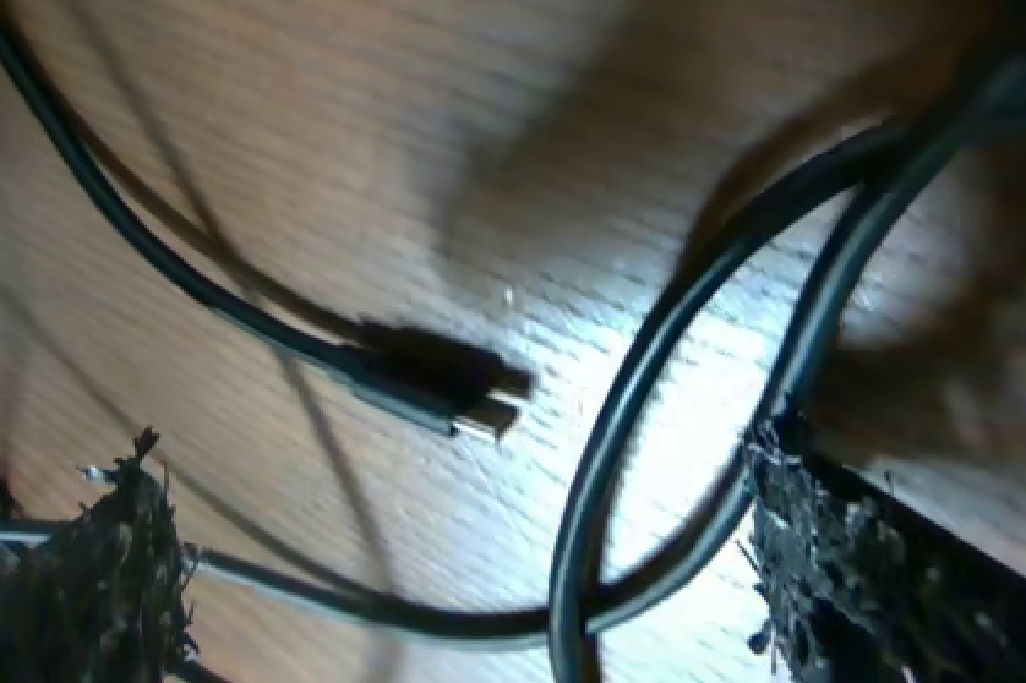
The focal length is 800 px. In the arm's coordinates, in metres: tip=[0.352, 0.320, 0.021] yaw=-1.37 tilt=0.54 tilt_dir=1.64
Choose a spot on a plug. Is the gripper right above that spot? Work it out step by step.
Plug: at (464, 402)
Going straight down, the gripper lands at: (545, 411)
Error right in the picture ~ -0.014 m
Error up in the picture ~ -0.002 m
Picture right, in the arm's axes = (cos(yaw), sin(yaw)) = (cos(-1.37), sin(-1.37)) = (0.199, -0.980)
Picture up, in the arm's axes = (-sin(yaw), cos(yaw)) = (0.980, 0.199)
Move = error right * picture right + error up * picture up = -0.014 * (0.199, -0.980) + (-0.002) * (0.980, 0.199) = (-0.005, 0.013) m
Goal = tip + move = (0.352, 0.320) + (-0.005, 0.013) = (0.347, 0.333) m
Length of the move = sqrt((-0.005)**2 + 0.013**2) = 0.014 m
Lined up (within 0.02 m)? 0.014 < 0.02, so yes
